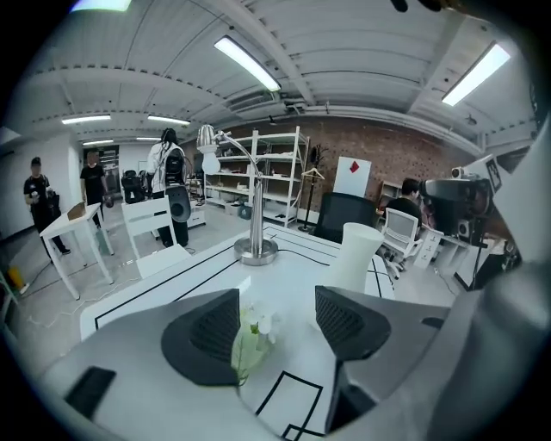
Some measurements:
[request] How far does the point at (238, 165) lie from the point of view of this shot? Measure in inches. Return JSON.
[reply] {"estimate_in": 142.4}
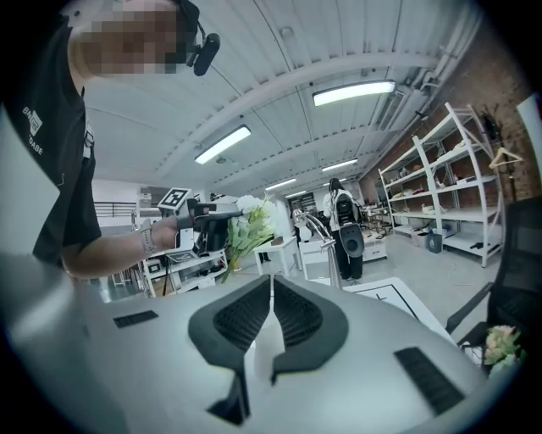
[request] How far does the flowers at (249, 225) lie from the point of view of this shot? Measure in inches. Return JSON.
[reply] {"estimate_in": 10.6}
